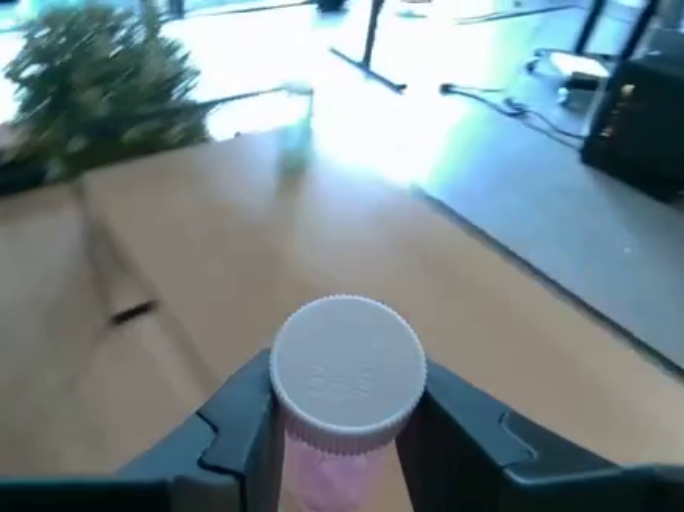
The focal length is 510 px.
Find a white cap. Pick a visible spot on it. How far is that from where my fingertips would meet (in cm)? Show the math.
Where the fingertips would meet: pixel (342, 368), depth: about 10.9 cm
White cap: pixel (349, 359), depth: about 8.3 cm
Ahead = object depth - fingertip depth = 8.3 - 10.9 = -2.6 cm
Right of the fingertips: about -0.1 cm
Down from the fingertips: about -0.6 cm
Straight-line distance = sqrt(ahead^2 + right^2 + down^2) = sqrt((-2.6)^2 + (-0.1)^2 + (-0.6)^2) = 2.7 cm
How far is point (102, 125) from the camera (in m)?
0.40
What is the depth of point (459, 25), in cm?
383.5
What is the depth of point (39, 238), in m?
0.52
